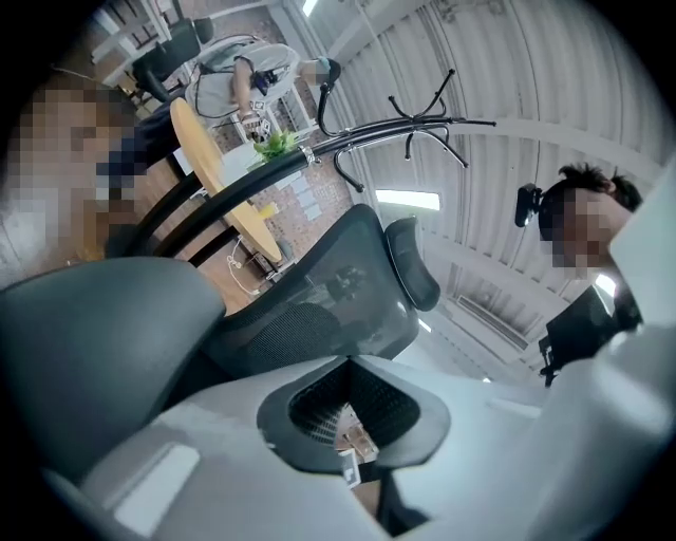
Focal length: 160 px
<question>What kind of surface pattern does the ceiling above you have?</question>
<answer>The ceiling has a ribbed, corrugated pattern of parallel ridges.</answer>
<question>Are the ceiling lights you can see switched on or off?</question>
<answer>The ceiling lights are switched on.</answer>
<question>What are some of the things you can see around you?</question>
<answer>People, office chairs, a coat rack, a round-edged wooden table, a green plant and ceiling lights</answer>
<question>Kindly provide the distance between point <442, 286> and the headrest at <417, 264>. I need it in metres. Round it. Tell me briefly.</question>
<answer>Around 2.8 m.</answer>
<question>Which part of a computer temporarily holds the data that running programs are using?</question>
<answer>RAM (random-access memory)</answer>
